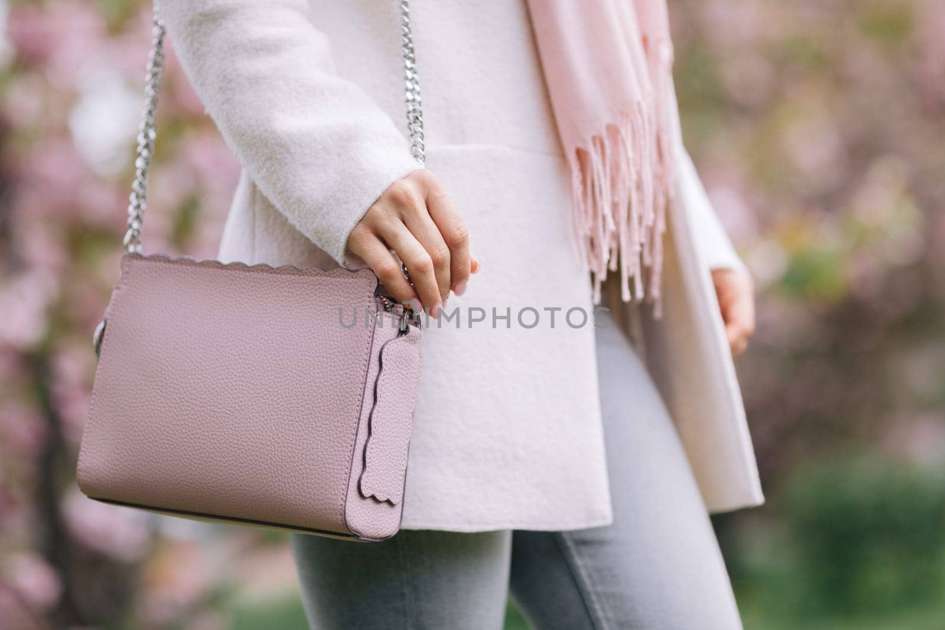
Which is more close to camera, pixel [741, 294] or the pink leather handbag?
pink leather handbag
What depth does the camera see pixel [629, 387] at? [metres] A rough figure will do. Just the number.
1.25
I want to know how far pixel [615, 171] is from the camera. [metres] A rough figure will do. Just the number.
1.18
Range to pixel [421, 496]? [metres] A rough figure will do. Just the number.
1.06
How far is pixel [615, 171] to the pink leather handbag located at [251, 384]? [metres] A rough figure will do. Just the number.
0.38
